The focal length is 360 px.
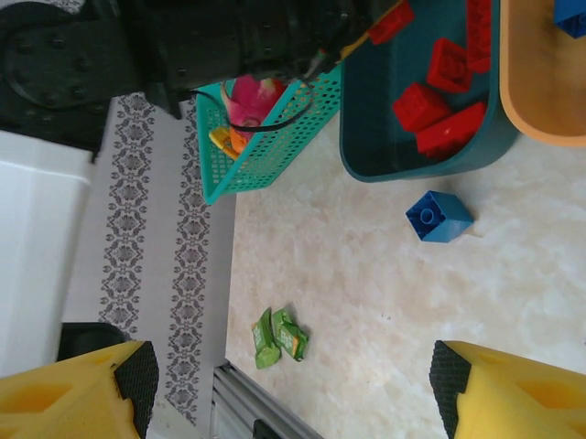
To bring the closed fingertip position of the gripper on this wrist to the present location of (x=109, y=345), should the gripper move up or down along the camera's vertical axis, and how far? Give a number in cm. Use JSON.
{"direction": "down", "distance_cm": 7.1}

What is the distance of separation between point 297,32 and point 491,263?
23.6 centimetres

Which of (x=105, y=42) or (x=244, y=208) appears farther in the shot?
(x=244, y=208)

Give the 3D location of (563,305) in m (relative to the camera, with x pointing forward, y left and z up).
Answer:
(0.252, -0.191, -0.058)

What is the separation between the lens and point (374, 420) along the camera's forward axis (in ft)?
1.28

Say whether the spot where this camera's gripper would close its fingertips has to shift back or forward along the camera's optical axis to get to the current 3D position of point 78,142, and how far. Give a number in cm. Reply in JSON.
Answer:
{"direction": "forward", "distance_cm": 10.1}

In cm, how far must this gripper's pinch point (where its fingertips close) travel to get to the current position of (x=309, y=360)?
43.6

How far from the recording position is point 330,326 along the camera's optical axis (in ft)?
1.53

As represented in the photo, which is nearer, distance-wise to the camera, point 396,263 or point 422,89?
point 422,89

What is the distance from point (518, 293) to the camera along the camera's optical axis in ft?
0.91

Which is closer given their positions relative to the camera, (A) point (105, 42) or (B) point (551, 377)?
(B) point (551, 377)

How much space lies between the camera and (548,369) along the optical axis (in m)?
0.07

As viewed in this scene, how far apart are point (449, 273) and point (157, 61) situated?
0.948 feet

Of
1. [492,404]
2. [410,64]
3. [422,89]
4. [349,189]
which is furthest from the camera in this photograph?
[349,189]

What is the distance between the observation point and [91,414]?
6.5 cm

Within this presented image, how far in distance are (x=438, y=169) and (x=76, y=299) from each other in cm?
65.6

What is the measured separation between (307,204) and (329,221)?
0.196 ft

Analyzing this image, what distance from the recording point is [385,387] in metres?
0.38

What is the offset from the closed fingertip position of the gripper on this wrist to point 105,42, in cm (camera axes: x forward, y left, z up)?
(8.2, 9.3, 12.5)

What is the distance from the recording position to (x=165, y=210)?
73.7 cm

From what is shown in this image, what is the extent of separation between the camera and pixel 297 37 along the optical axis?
23.3 cm

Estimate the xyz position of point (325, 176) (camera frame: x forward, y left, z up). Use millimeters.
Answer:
(502, -45, 65)

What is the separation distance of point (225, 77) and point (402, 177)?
16.2 centimetres

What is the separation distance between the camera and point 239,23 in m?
0.21

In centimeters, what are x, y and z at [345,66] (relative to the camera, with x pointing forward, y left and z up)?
(37.6, -5.5, 16.5)

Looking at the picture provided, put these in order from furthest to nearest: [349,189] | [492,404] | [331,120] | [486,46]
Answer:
[331,120] → [349,189] → [486,46] → [492,404]

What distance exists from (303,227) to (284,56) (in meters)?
0.32
